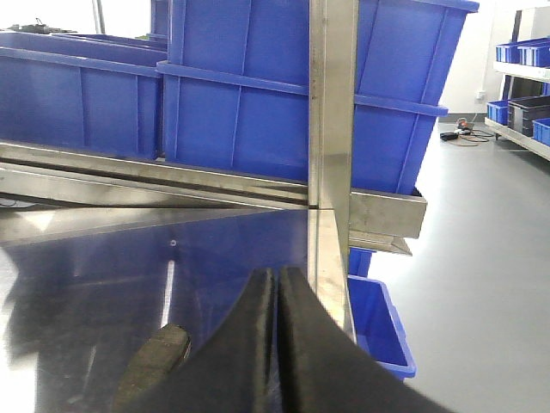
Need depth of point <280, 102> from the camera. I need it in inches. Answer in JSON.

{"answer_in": 27.0}

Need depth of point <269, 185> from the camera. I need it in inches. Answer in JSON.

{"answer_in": 27.1}

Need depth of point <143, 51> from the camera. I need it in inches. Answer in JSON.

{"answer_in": 34.4}

